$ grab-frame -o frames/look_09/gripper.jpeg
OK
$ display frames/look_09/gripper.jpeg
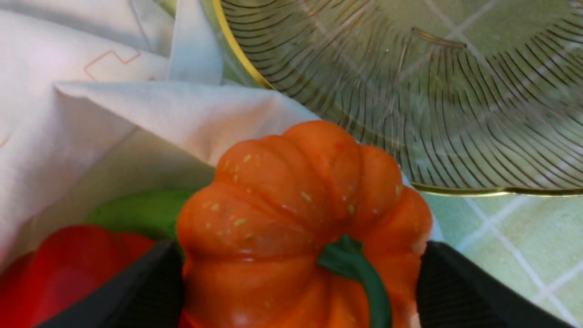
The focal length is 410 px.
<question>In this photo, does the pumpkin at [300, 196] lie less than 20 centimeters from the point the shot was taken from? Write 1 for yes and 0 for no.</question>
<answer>1</answer>
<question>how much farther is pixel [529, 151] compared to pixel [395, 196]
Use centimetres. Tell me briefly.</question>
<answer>Looks like 7.3 centimeters.</answer>
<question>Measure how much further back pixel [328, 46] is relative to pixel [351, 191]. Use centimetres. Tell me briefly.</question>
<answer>Roughly 9.8 centimeters.</answer>
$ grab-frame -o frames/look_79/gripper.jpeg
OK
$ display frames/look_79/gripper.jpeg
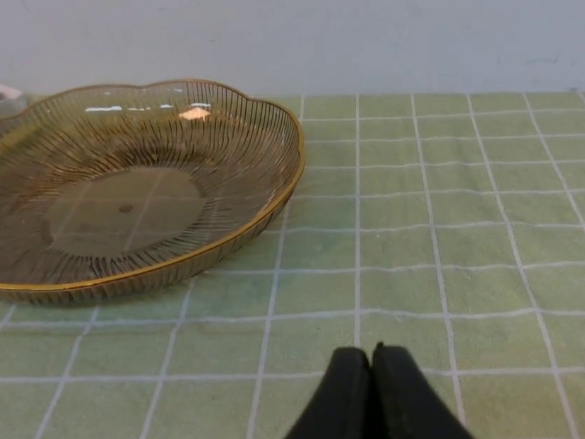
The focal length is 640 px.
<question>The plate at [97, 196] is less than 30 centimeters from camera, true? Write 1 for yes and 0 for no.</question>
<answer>0</answer>
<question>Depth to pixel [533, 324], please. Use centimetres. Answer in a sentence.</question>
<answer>Pixel [533, 324] sits about 31.9 centimeters away.</answer>
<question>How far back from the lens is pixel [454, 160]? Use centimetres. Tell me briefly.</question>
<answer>Close to 46.2 centimeters.</answer>
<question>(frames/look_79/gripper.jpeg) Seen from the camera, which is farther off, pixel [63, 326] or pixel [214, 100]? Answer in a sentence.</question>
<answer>Pixel [214, 100] sits farther back.</answer>
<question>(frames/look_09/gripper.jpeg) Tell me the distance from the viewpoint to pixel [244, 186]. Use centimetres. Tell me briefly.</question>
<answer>Roughly 10.8 centimeters.</answer>
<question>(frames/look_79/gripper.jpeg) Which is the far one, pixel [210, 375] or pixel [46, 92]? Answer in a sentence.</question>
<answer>The more distant is pixel [46, 92].</answer>
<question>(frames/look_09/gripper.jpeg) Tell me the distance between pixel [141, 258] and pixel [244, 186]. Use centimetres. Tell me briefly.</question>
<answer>3.1 centimeters or so.</answer>
